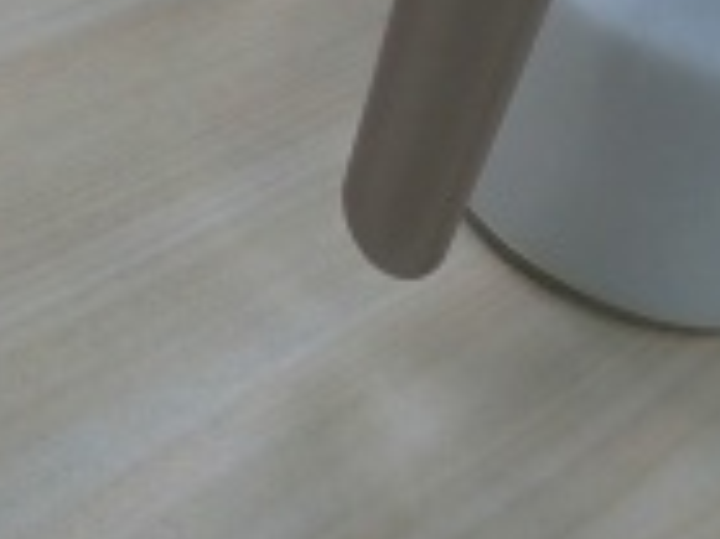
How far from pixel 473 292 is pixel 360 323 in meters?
0.020

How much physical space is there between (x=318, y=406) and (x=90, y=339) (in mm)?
34

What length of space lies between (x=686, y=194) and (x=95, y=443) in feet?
0.290

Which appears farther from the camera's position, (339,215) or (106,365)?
(339,215)

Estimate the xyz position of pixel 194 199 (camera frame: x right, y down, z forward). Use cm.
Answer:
(-2.7, -1.1, 18.2)

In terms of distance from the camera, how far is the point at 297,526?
0.480ft

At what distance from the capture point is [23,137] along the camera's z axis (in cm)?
18.5

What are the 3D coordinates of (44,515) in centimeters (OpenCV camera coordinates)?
(-4.1, 3.2, 14.1)

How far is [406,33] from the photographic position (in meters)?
0.128

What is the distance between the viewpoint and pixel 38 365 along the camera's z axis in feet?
0.512

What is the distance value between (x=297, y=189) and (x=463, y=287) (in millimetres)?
32

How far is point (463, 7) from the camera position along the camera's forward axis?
121 millimetres

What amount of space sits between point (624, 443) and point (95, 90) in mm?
106

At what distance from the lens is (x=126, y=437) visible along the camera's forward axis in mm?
151

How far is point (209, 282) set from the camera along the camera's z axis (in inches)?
6.74

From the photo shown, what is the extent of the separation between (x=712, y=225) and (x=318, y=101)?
0.242ft

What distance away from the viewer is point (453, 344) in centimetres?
17.1

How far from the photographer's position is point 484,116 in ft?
0.422

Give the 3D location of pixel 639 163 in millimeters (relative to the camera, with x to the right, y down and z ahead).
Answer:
(38, -15, 159)
